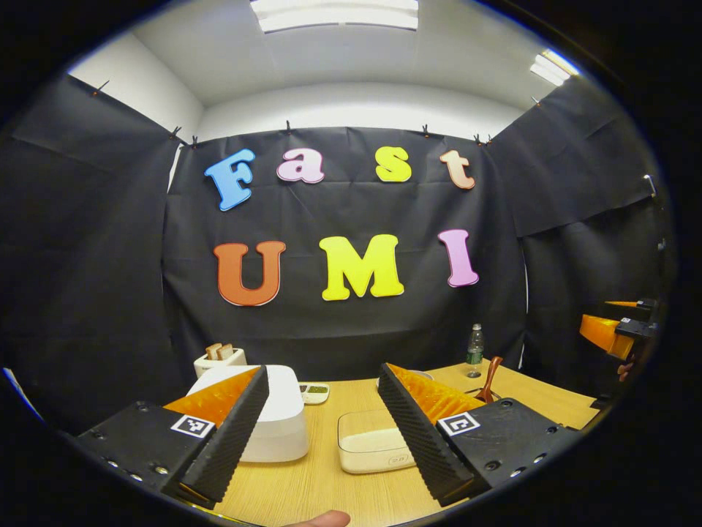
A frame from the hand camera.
Guess how far the spot at <199, 117> is from the lens. Report lengths in cm. roughly 129.3 cm
quick check: the spot at <325, 324> or the spot at <342, 434> closer to cam? the spot at <342, 434>
From the viewpoint of this shot, is the spot at <376, 129> under 60 cm away? Yes or no? no
Say whether the spot at <488, 203> is located less than 170 cm from the camera that shot this. Yes or no? yes
Determine the distance from the spot at <488, 203> to the spot at <376, 129>. Report lengths in cm. roughly 76.9 cm
